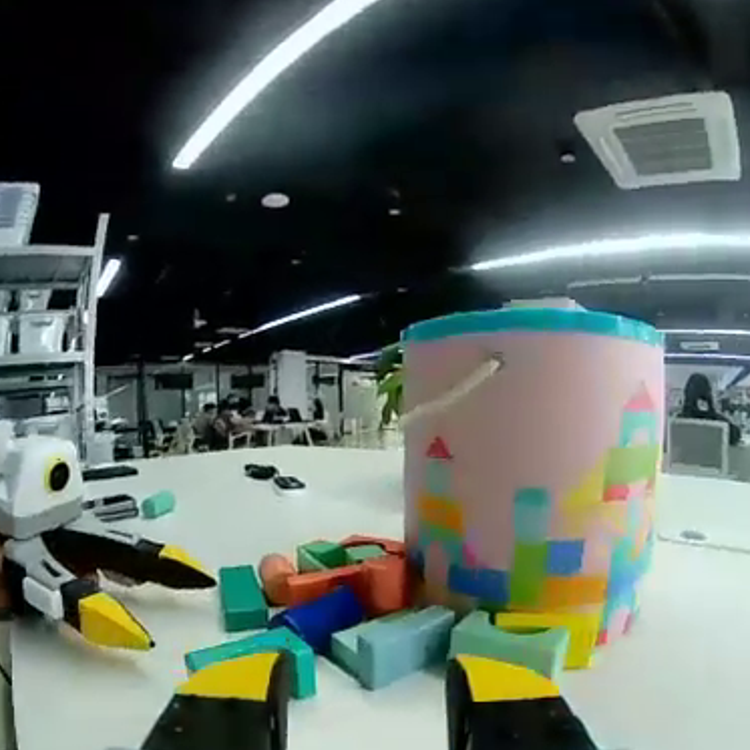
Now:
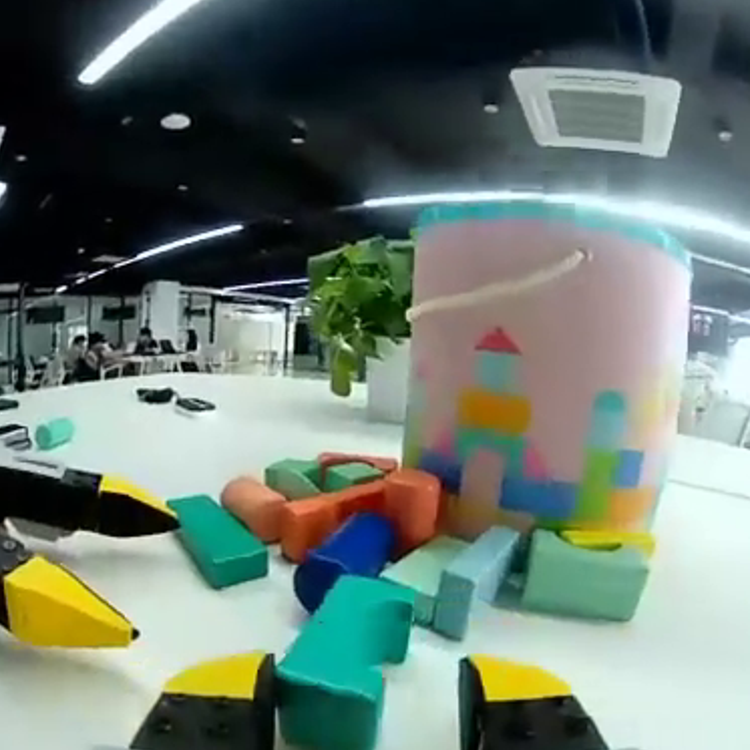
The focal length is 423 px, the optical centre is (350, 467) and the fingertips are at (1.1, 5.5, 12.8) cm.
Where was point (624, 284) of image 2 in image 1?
[544, 384]
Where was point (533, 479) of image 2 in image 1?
[471, 567]
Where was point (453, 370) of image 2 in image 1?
[416, 473]
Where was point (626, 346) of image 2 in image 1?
[548, 444]
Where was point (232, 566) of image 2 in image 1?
[238, 616]
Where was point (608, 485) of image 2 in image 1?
[540, 573]
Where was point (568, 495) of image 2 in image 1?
[502, 582]
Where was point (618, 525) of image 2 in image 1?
[558, 608]
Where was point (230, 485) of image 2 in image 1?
[264, 559]
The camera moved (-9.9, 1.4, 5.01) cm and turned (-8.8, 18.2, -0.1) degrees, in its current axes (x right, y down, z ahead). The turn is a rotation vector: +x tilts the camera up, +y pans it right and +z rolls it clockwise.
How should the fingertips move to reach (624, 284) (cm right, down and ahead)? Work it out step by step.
Same point in image 1: (544, 384)
Lens distortion: too large to triangulate
Depth ≈ 15.8 cm
Right of the camera ≈ 13.2 cm
Down from the camera ≈ -8.8 cm
From the fingertips = (right, down, depth) - fingertips = (13.2, -8.8, 15.8) - (1.1, 5.5, 12.8) = (12.1, -14.3, 3.0) cm
Between the fingers? no
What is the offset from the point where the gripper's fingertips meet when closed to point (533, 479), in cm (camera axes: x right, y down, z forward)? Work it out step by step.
Same point in image 1: (471, 567)
Lens distortion: small
Without the rotation = (471, 567) rotated by (8.8, -18.2, 0.1) degrees = (332, 497)
Shift in x = 332 - 533 = -201 px
Pixels from centre = 332 - 350 = -18 px
Depth = (focal length × move right - pixels from centre × move ahead) / shift = (423 × (-9.9) - (-18) × 5.01) / (-201) = (-4187.7 - (-90.18)) / (-201) = -4097.52 / (-201) = 20.4 cm
Right of the camera ≈ 9.5 cm
Down from the camera ≈ 0.6 cm
From the fingertips = (right, down, depth) - fingertips = (9.5, 0.6, 20.4) - (1.1, 5.5, 12.8) = (8.4, -4.9, 7.6) cm
Between the fingers? no
